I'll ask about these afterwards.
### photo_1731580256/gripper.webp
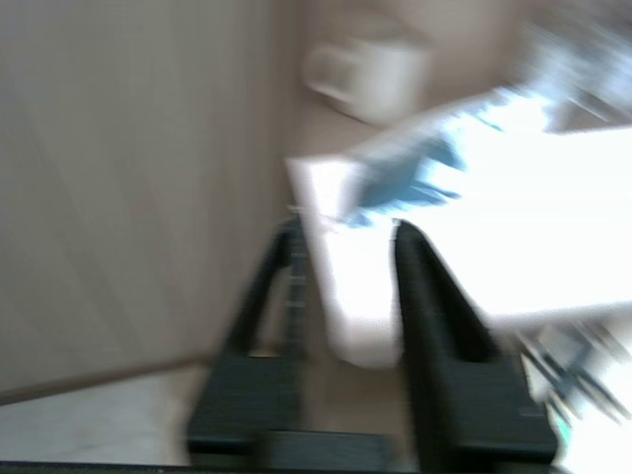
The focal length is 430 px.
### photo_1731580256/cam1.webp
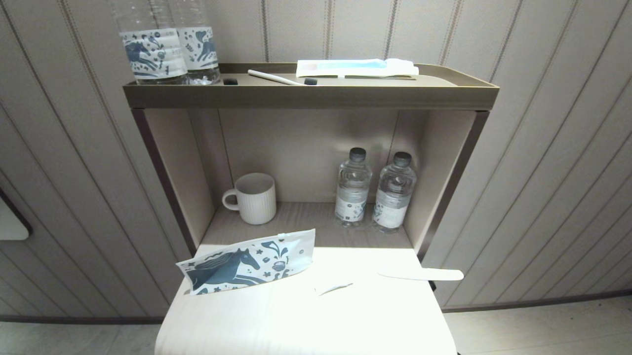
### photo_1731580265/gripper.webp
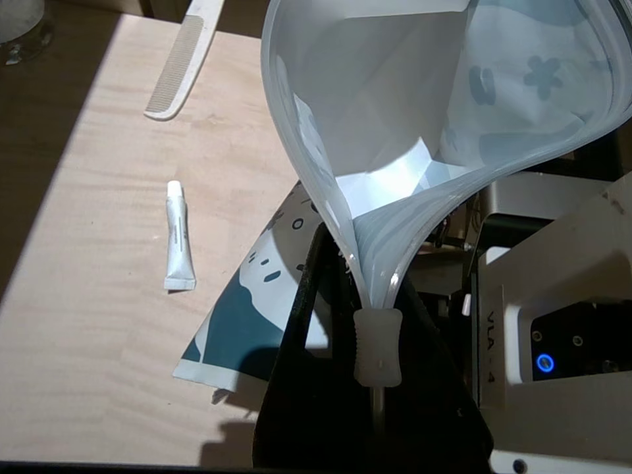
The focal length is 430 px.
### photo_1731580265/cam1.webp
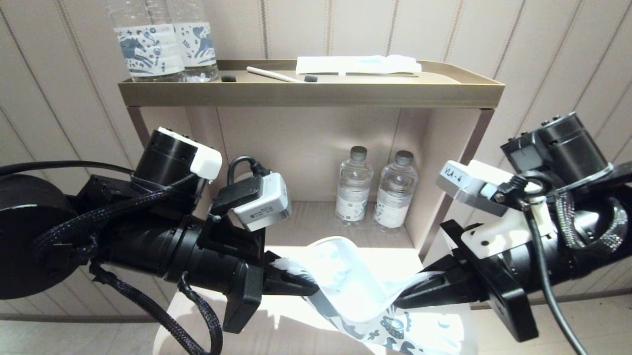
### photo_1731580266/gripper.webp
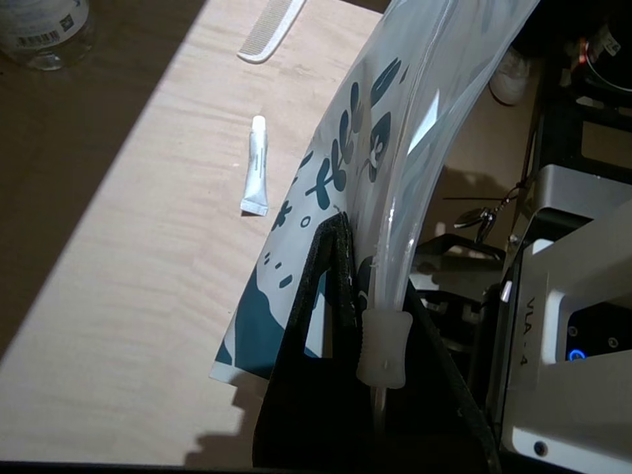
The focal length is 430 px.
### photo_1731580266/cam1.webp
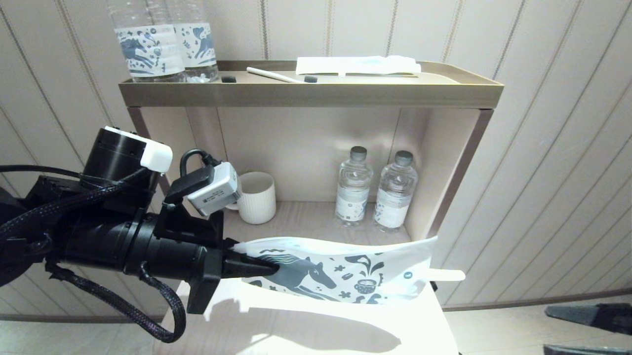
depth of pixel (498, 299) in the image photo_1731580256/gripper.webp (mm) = 365
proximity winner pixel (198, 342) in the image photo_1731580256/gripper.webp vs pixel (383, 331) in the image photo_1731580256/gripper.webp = pixel (383, 331) in the image photo_1731580256/gripper.webp
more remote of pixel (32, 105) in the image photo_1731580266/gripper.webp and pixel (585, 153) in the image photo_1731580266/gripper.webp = pixel (585, 153) in the image photo_1731580266/gripper.webp
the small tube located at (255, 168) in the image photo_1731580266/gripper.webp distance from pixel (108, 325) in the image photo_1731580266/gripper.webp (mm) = 134
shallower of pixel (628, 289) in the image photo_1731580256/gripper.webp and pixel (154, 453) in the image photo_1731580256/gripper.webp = pixel (628, 289) in the image photo_1731580256/gripper.webp
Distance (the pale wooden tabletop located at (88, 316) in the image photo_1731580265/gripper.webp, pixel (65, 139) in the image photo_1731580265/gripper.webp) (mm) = 129
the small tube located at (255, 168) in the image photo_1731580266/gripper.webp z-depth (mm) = 288
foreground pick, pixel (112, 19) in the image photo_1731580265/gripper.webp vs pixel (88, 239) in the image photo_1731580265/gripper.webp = pixel (88, 239) in the image photo_1731580265/gripper.webp
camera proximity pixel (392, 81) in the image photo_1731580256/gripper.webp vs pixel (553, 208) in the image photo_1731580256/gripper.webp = pixel (553, 208) in the image photo_1731580256/gripper.webp
